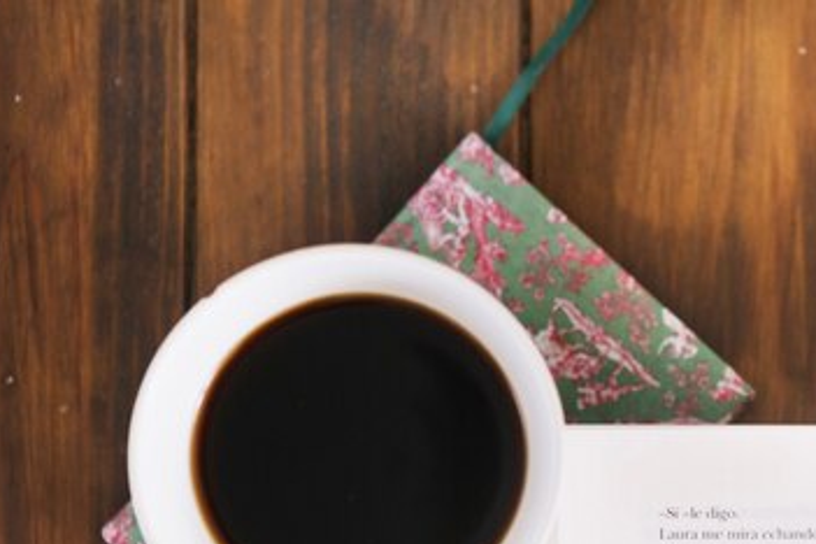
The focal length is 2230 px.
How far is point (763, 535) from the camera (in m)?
0.542
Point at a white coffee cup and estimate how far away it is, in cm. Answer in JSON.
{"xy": [180, 514], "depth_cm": 51.7}
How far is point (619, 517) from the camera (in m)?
0.543
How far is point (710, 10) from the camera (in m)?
0.568
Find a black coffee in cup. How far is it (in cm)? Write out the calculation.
Position in the image: (359, 456)
Endpoints: (196, 466), (521, 447)
Apparent size = sqrt((521 - 196)^2 + (466 - 447)^2) = 326 px
Real size ≈ 7.8 cm
Depth = focal length * real size / apparent size = 2230 * 7.8 / 326 = 53.4 cm
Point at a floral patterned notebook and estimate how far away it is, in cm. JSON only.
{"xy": [591, 387], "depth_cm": 56.0}
